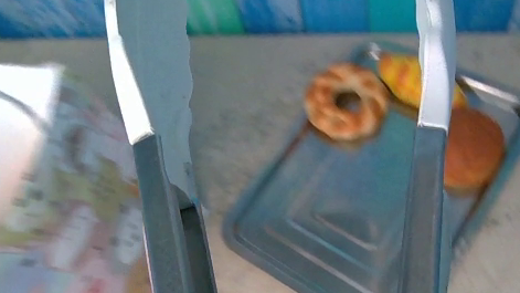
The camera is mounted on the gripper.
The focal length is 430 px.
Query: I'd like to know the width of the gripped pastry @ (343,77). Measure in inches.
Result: 4.0 in
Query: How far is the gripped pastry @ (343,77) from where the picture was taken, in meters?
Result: 0.551 m
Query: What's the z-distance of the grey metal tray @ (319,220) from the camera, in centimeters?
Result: 51.6 cm
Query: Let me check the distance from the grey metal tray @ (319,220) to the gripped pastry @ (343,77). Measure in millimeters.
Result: 187 mm
